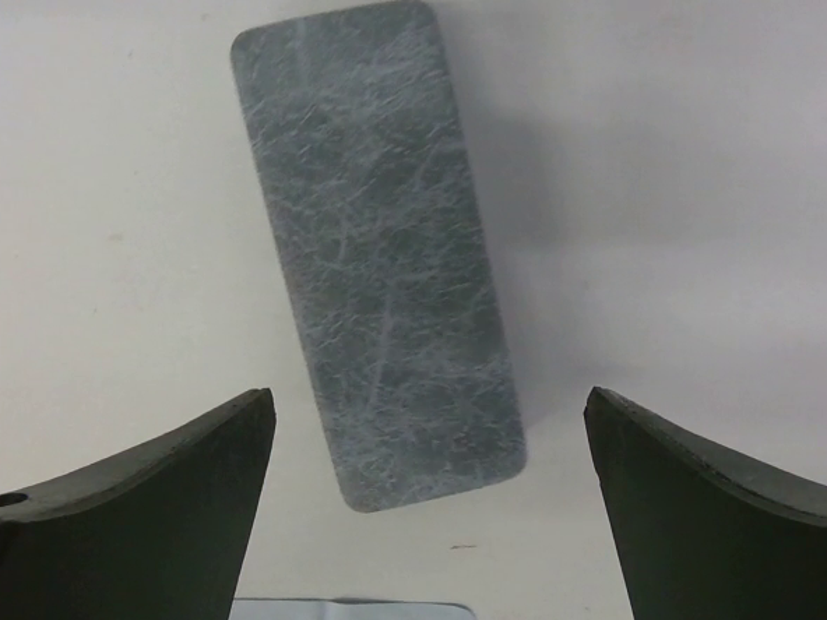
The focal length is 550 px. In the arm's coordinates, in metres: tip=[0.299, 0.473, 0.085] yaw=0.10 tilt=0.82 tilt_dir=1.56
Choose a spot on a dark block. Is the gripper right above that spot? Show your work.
Dark block: at (349, 108)
Where the gripper would land: (418, 381)
Gap right in the picture ≈ -0.020 m
Gap up in the picture ≈ 0.087 m
Picture right, in the arm's axes = (cos(yaw), sin(yaw)) = (cos(0.10), sin(0.10)) = (0.995, 0.100)
Picture up, in the arm's axes = (-sin(yaw), cos(yaw)) = (-0.100, 0.995)
Move = gap right * picture right + gap up * picture up = -0.020 * (0.995, 0.100) + 0.087 * (-0.100, 0.995) = (-0.029, 0.085) m
Goal = tip + move = (0.299, 0.473) + (-0.029, 0.085) = (0.270, 0.558) m
Distance to move = sqrt((-0.029)^2 + 0.085^2) = 0.090 m
Lined up (within 0.02 m)? 0.090 >= 0.02, so no
